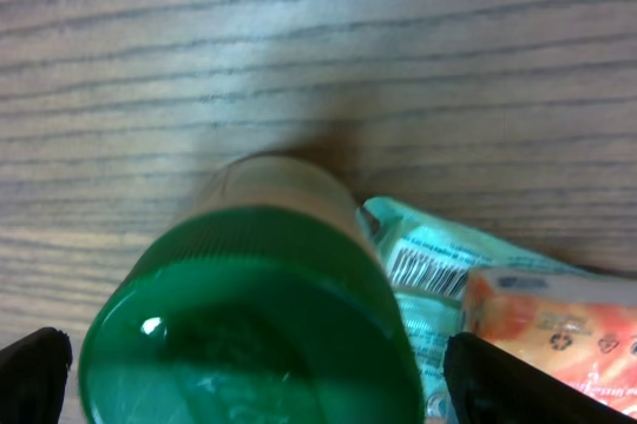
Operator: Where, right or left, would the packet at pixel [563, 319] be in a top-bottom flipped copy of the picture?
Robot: Right.
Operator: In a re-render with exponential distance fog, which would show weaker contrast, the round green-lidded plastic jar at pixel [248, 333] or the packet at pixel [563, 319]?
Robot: The packet.
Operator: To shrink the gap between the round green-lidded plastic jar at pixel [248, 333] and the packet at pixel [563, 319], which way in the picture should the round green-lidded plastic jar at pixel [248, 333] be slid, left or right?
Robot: Right.
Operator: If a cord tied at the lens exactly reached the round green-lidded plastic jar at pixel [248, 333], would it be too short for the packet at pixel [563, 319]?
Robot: Yes.
